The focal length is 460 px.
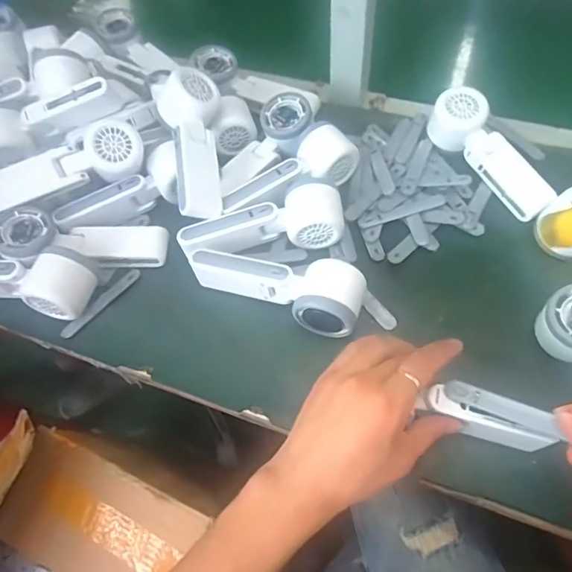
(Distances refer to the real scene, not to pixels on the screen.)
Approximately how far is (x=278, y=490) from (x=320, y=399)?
0.07 metres

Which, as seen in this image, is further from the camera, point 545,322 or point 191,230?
point 191,230

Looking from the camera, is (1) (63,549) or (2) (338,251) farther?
(1) (63,549)

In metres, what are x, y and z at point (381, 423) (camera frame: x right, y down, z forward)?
(0.063, 0.090, 0.301)

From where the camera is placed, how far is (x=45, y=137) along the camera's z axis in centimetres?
51.7

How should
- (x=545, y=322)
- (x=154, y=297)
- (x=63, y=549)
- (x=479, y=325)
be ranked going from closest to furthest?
(x=545, y=322)
(x=479, y=325)
(x=154, y=297)
(x=63, y=549)

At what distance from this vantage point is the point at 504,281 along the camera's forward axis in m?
0.44

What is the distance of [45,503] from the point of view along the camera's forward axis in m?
0.59

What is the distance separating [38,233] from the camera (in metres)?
0.46

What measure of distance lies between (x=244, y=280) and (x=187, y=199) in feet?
0.33

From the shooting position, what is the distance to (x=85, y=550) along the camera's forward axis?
1.905ft

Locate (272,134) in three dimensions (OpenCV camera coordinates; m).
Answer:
(-0.014, -0.168, 0.506)

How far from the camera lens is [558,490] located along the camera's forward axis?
1.184 feet

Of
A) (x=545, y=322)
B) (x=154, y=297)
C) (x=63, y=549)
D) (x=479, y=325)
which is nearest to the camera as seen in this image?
(x=545, y=322)

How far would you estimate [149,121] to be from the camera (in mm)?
535

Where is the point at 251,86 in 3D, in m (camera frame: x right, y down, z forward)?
(-0.044, -0.252, 0.579)

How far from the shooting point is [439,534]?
0.43 meters

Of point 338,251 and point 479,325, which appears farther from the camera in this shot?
point 338,251

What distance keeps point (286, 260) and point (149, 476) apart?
329 millimetres

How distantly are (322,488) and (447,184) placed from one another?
34.3 cm

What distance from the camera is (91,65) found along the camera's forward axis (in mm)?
576

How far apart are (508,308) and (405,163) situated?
0.642 ft

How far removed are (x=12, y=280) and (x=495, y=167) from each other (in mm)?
504
